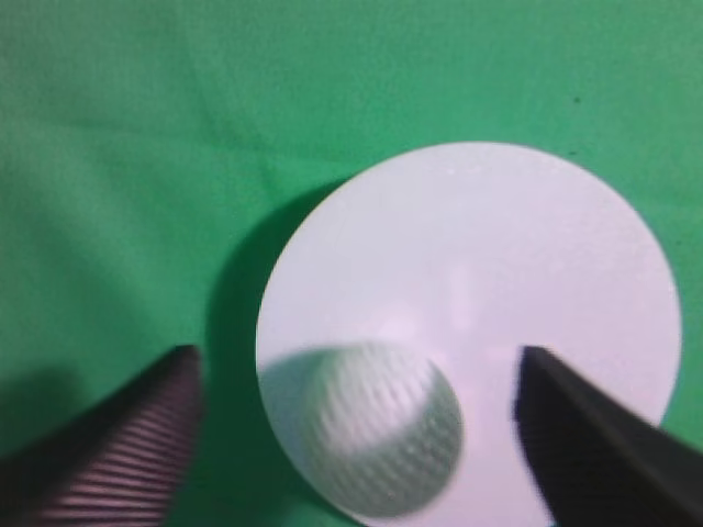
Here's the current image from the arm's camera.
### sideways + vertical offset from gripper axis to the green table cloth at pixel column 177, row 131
Left 61mm, up 43mm.

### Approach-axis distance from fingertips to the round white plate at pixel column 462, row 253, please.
About 51mm.

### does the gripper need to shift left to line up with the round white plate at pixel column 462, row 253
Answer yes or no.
no

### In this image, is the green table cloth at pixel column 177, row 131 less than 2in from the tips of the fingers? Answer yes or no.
no

